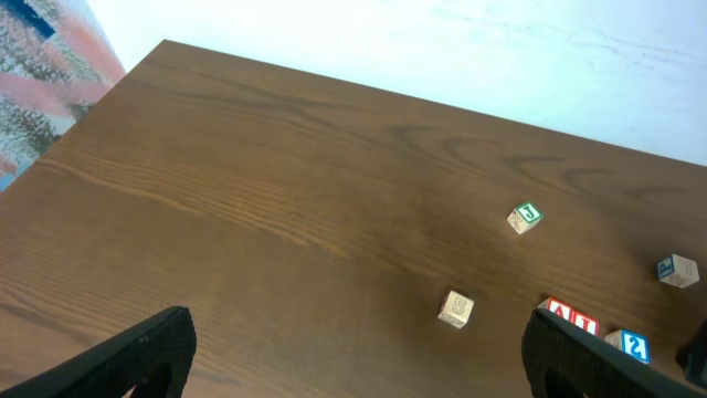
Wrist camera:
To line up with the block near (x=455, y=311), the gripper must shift right.
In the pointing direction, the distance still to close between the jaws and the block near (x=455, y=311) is 25.2cm.
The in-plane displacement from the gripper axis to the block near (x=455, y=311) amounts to 11.8cm to the right and 23.3cm down.
